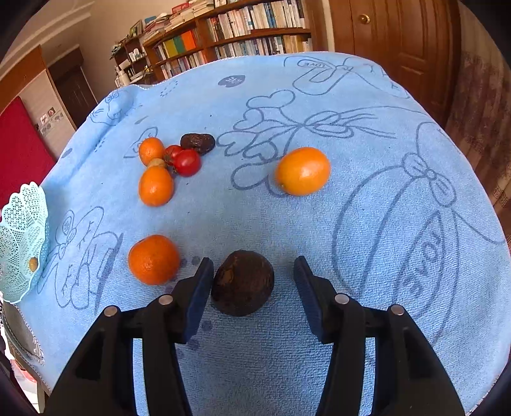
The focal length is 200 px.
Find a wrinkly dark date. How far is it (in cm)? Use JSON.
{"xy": [197, 143], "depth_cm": 19.3}
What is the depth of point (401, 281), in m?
0.098
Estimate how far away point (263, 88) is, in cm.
29.5
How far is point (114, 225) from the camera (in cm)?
17.9
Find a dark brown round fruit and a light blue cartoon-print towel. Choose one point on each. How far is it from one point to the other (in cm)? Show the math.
Dark brown round fruit: at (243, 283), depth ~ 9.9 cm
Light blue cartoon-print towel: at (319, 224), depth ~ 13.7 cm
Difference across the image ~ 6.1 cm
Depth difference = 13.7 - 9.9 = 3.8 cm
Distance = sqrt(difference across the image**2 + depth difference**2) = sqrt(6.1**2 + 3.8**2) = 7.2 cm
